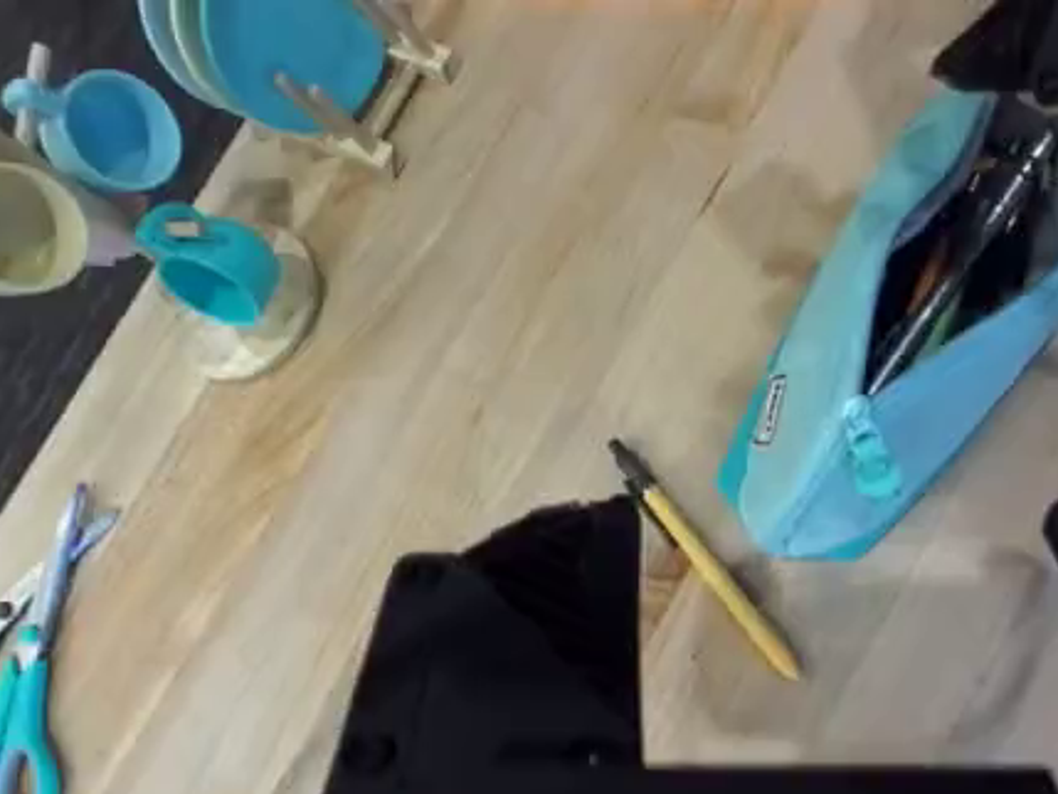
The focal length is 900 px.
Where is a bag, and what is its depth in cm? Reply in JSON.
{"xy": [837, 457], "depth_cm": 34.1}
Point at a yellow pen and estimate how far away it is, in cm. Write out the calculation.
Position in the image: (750, 617)
Opposite edges: (610, 441), (798, 680)
Size in the image = √((798 − 610)² + (680 − 441)²) = 304 px
Real size ≈ 14.8 cm
Depth = focal length × real size / size in the image = 900 × 14.8 / 304 = 43.8 cm
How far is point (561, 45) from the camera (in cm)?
53.2
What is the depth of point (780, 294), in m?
0.461
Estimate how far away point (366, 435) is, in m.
0.509
